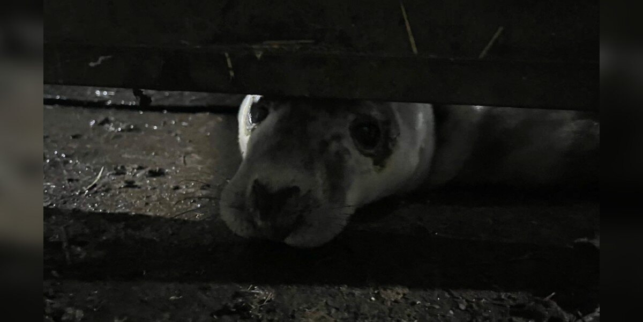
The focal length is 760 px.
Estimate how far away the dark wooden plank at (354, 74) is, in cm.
49.4
